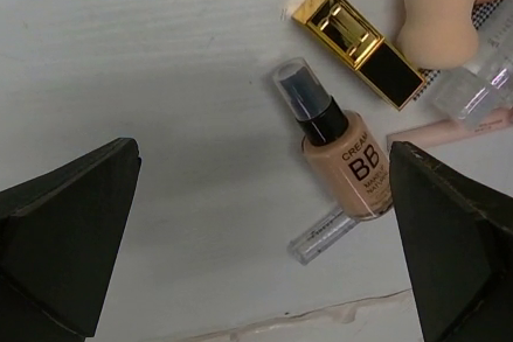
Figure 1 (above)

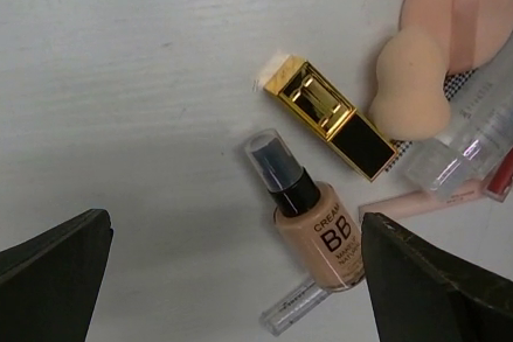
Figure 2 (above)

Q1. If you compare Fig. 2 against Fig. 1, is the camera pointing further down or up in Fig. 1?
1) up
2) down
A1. 2

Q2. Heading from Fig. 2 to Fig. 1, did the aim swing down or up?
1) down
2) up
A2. 1

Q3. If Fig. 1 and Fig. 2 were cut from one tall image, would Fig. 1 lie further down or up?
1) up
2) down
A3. 2

